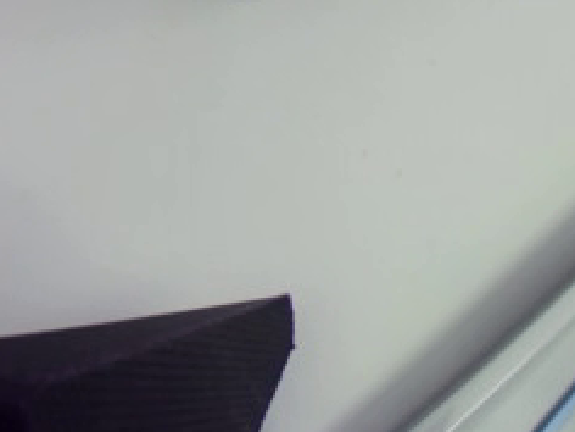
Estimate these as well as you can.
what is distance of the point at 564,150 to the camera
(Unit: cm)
27.8 cm
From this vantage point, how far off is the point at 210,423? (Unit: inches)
3.2 in
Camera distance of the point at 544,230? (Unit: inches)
9.9 in
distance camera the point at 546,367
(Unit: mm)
216 mm
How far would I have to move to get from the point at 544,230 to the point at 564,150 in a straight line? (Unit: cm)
5.8 cm
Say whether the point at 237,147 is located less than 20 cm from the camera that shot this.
no
